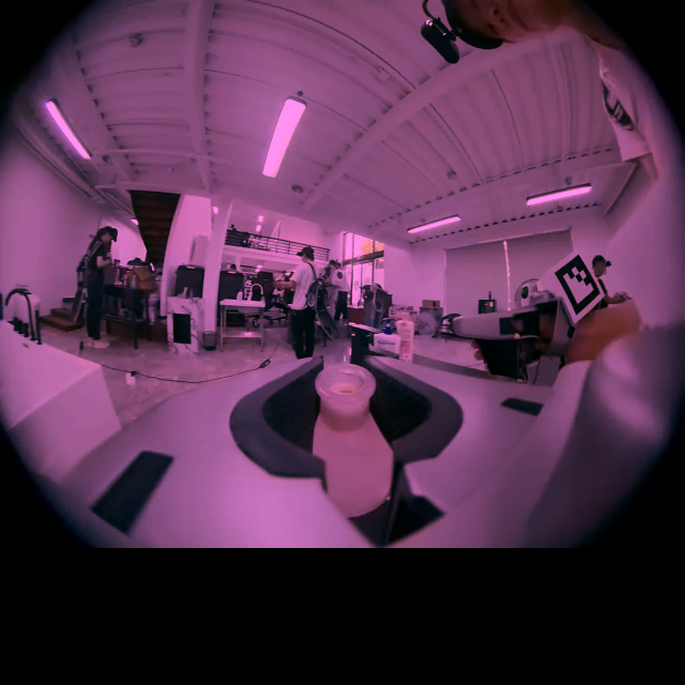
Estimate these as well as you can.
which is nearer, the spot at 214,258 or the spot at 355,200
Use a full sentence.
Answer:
In the depth comparison of the spot at 214,258 and the spot at 355,200, the closer one is the spot at 214,258.
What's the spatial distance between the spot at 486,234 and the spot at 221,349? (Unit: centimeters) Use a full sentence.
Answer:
As the crow flies, the spot at 486,234 to the spot at 221,349 is 647 centimetres.
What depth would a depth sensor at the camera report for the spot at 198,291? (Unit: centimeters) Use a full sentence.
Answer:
The spot at 198,291 is at a depth of 243 centimetres.
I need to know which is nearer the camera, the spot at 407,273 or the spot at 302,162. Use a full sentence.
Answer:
Comparing how far the spot at 407,273 and the spot at 302,162 are from the camera, the nearer is the spot at 302,162.
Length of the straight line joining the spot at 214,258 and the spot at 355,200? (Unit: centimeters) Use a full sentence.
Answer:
A straight line from the spot at 214,258 to the spot at 355,200 would be 300 centimetres long.
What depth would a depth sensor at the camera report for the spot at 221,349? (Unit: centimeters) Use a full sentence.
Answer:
The spot at 221,349 lies at roughly 219 centimetres from the camera.
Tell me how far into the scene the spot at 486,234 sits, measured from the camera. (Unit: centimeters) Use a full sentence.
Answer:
The picture puts the spot at 486,234 at a depth of 344 centimetres.
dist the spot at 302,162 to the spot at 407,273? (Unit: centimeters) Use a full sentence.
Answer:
The spot at 302,162 and the spot at 407,273 are 468 centimetres apart.
